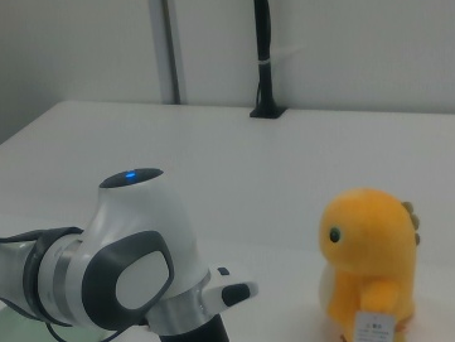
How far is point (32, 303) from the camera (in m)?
0.790
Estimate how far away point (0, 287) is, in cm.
78.4
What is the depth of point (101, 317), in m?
0.734
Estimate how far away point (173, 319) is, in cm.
82.2
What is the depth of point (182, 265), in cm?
80.4
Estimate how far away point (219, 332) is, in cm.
85.8
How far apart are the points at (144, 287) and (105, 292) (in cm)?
4.3
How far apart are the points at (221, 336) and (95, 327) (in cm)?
17.3
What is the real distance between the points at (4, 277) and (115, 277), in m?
0.132
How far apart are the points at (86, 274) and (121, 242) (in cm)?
4.9
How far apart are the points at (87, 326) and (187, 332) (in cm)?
14.3
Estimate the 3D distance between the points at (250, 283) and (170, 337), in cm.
10.7
